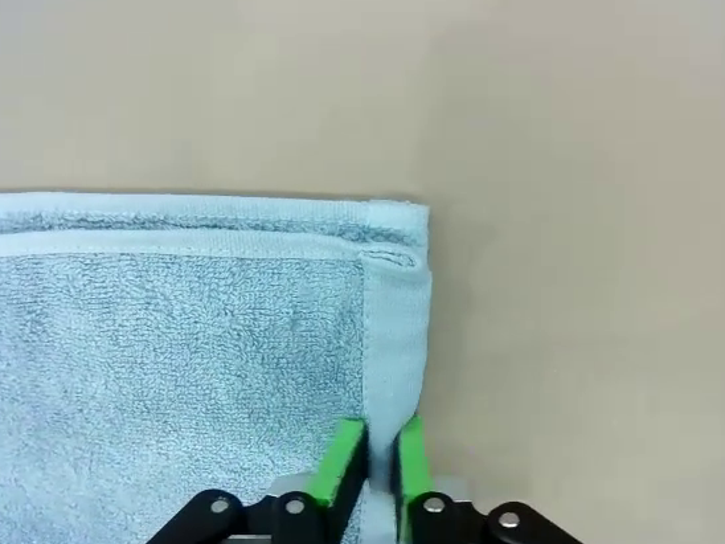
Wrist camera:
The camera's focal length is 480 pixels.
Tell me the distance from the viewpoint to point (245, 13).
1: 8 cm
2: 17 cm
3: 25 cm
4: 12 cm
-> 4
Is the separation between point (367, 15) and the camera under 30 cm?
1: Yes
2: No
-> 1
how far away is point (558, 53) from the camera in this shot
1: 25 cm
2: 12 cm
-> 2
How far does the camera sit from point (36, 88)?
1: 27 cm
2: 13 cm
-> 2
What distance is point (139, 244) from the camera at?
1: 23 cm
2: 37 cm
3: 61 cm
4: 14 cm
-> 4
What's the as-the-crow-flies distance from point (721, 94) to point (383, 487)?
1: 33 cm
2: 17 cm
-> 2
